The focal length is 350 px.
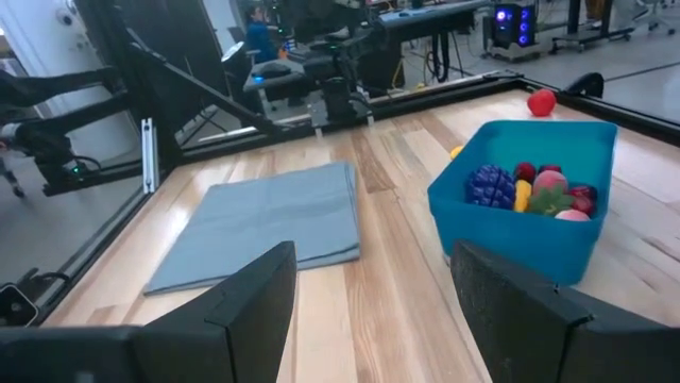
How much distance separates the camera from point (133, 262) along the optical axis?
1.377ft

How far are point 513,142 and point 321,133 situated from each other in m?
0.39

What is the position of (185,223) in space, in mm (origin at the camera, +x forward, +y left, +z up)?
(481, 218, -44)

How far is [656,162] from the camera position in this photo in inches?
15.03

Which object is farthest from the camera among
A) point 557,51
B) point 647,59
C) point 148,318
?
point 557,51

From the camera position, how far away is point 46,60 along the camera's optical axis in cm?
314.2

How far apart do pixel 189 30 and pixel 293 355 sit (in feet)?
12.88

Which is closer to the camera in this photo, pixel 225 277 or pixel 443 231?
pixel 443 231

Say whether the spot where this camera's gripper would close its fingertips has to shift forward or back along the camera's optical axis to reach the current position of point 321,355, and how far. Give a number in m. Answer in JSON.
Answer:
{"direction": "forward", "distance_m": 0.146}

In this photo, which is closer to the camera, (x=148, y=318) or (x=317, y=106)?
(x=148, y=318)

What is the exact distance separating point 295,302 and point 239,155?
1.480ft

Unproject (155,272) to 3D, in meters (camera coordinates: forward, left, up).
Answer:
(0.388, 0.210, -0.091)

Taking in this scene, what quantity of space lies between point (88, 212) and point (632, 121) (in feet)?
2.82

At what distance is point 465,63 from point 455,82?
4.03 meters

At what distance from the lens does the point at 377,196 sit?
442 millimetres

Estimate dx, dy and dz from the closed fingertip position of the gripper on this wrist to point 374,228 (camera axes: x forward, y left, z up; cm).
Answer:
(27.4, -2.7, -2.1)

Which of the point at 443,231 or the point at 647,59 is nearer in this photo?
the point at 443,231

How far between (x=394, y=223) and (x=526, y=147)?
0.18 metres

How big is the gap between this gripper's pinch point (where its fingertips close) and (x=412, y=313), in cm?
18.6

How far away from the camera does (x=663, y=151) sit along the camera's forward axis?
39.5cm

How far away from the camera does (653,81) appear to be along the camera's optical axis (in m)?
2.77

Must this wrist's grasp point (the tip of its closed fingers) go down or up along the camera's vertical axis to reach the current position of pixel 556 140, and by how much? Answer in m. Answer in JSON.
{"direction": "up", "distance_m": 0.075}

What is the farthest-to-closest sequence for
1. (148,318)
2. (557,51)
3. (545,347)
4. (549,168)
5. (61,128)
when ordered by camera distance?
(557,51) → (61,128) → (549,168) → (148,318) → (545,347)

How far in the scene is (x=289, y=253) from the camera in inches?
3.71

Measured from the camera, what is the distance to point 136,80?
2.054 feet

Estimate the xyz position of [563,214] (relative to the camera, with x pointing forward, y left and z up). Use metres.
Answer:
(0.290, -0.190, -0.018)

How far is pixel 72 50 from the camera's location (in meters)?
3.22
